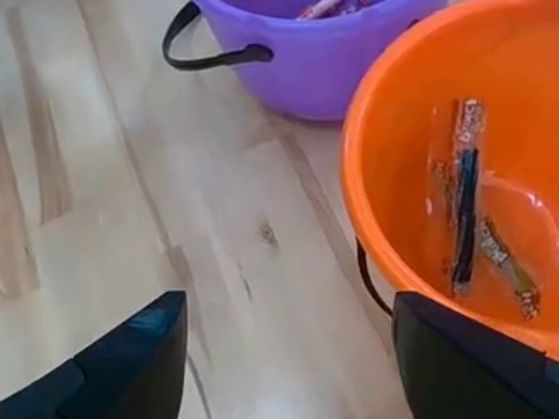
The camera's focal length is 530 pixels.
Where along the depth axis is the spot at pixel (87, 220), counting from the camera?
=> Roughly 15.7 inches from the viewpoint.
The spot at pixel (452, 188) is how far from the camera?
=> 12.6 inches from the camera.
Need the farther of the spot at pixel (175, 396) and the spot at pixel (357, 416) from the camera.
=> Looks like the spot at pixel (357, 416).
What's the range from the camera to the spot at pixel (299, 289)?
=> Depth: 14.0 inches.
